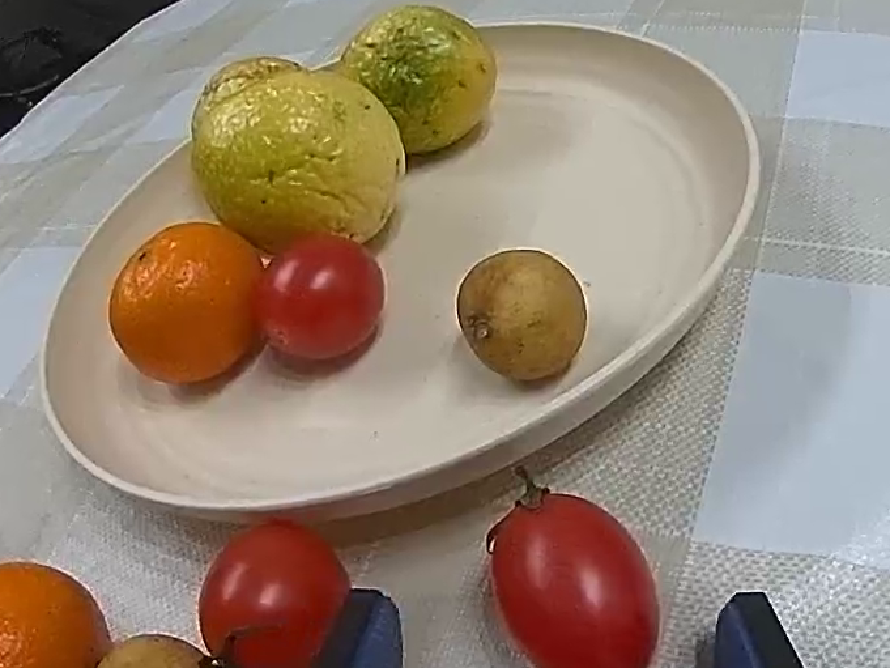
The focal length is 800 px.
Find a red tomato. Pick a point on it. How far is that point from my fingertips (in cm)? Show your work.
Where the fingertips would meet: pixel (560, 640), depth ≈ 12.9 cm
Red tomato: pixel (570, 574), depth ≈ 12.4 cm
Forward = object depth - fingertip depth = 12.4 - 12.9 = -0.5 cm
Right of the fingertips ≈ 0.2 cm
Down from the fingertips ≈ -1.2 cm
Total distance = sqrt(forward^2 + right^2 + down^2) = sqrt((-0.5)^2 + 0.2^2 + (-1.2)^2) = 1.3 cm
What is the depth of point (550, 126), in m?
0.242
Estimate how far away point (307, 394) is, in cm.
19.1
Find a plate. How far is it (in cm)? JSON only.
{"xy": [614, 154], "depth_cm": 22.6}
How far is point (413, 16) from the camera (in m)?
0.222
